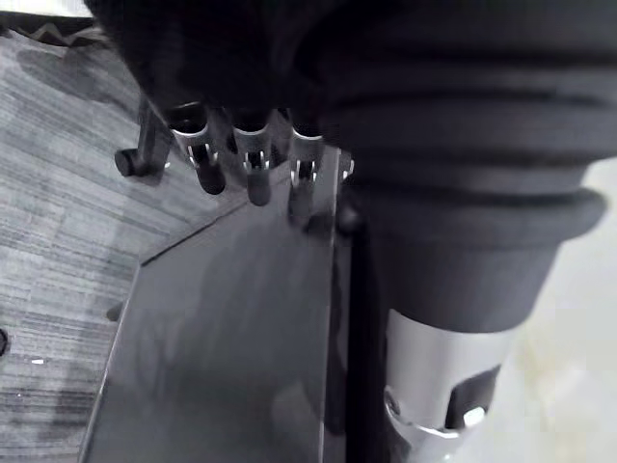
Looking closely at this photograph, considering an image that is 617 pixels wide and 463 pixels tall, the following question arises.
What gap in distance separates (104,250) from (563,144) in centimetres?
70.7

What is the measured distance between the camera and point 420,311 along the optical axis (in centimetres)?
6.8

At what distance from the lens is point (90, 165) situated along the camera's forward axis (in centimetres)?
59.1

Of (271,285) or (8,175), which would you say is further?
(8,175)

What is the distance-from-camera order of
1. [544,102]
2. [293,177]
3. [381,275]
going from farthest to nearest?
1. [293,177]
2. [381,275]
3. [544,102]

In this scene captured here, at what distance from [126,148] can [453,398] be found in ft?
2.534

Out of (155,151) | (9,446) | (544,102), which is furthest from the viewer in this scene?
(155,151)

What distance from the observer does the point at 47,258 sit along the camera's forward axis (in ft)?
1.707

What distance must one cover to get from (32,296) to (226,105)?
2.064 ft

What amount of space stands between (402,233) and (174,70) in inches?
2.95

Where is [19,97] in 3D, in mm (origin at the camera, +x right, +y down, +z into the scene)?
(-551, -267, 531)

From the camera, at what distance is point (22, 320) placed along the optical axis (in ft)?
1.587

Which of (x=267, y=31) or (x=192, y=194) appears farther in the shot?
(x=192, y=194)

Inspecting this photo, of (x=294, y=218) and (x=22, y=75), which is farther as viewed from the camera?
(x=22, y=75)

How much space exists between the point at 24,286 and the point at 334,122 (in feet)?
2.182

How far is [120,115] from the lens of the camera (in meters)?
0.650

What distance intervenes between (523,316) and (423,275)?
25 millimetres

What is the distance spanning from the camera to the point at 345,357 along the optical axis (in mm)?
139

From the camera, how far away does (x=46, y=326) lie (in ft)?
1.652

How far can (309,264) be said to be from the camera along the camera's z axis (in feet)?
0.557

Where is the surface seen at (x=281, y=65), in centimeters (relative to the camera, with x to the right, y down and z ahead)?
(-0.8, -4.2, 7.0)

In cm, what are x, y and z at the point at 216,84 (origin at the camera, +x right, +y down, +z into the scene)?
(-2.8, -4.5, 8.3)

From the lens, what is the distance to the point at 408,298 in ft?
0.225
